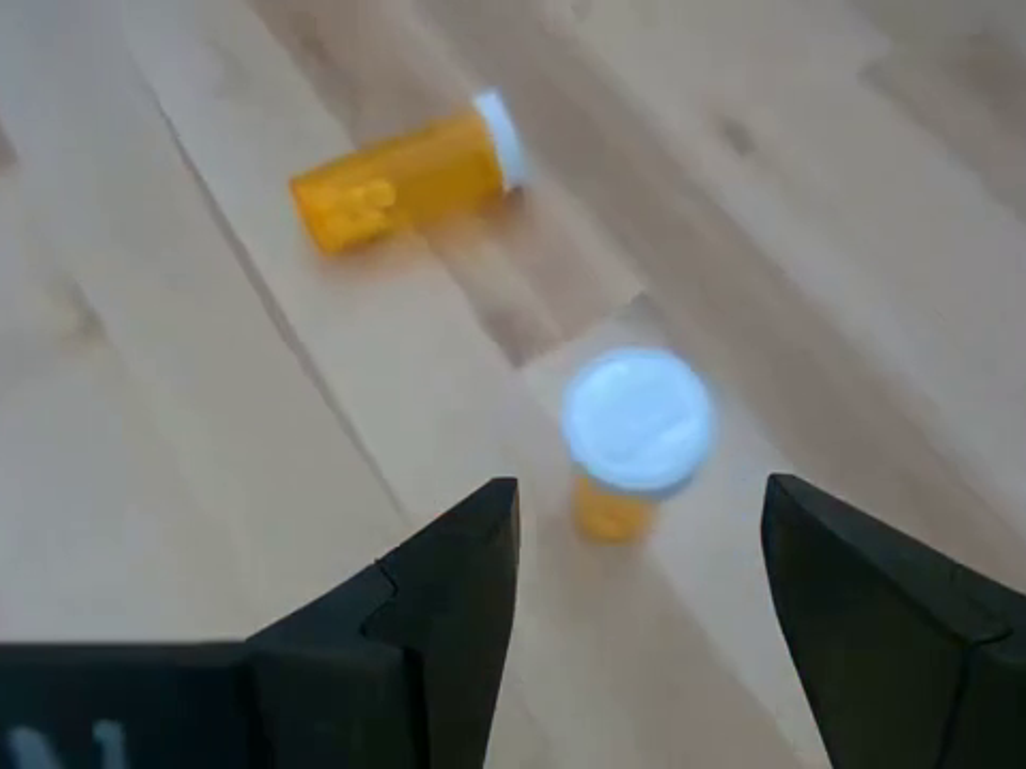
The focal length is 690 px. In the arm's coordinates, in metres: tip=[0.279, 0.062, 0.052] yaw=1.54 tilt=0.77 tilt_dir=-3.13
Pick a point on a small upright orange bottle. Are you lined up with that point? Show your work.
Small upright orange bottle: pixel (623, 462)
Going straight down, the gripper lands at: (640, 513)
Offset right in the image ≈ -0.003 m
Offset up in the image ≈ 0.007 m
Image right, in the arm's axes = (cos(yaw), sin(yaw)) = (cos(1.54), sin(1.54)) = (0.031, 1.000)
Image up, in the arm's axes = (-sin(yaw), cos(yaw)) = (-1.000, 0.031)
Move = offset right * image right + offset up * image up = -0.003 * (0.031, 1.000) + 0.007 * (-1.000, 0.031) = (-0.007, -0.003) m
Target = tip + move = (0.279, 0.062) + (-0.007, -0.003) = (0.272, 0.059) m
Length of the move = sqrt((-0.007)^2 + (-0.003)^2) = 0.008 m
Lined up (within 0.02 m)? 0.008 < 0.02, so yes
